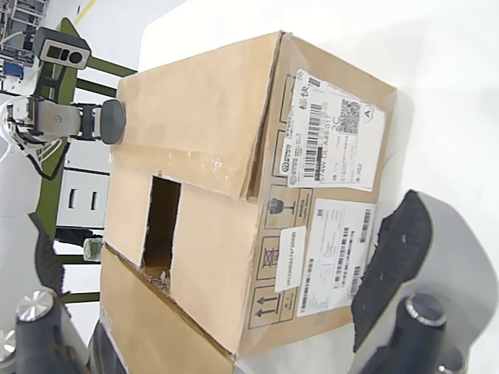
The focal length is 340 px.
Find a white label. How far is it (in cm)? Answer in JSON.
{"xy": [341, 225], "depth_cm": 29.3}
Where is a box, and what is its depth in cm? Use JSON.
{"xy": [249, 155], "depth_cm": 23.6}
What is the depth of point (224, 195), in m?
0.259
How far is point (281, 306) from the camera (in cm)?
26.4
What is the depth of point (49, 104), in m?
0.414
